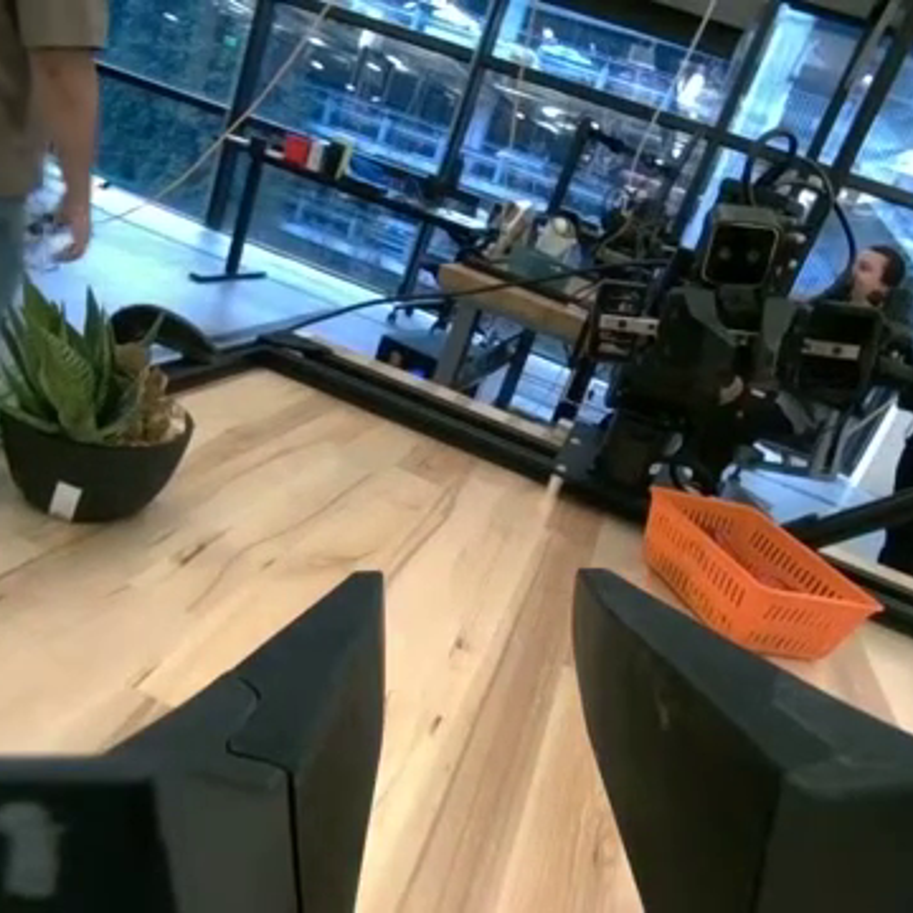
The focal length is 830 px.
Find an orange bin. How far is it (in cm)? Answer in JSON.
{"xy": [759, 587], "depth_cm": 53.0}
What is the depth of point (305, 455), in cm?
64.2
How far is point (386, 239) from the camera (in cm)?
409.0
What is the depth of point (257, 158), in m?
4.049
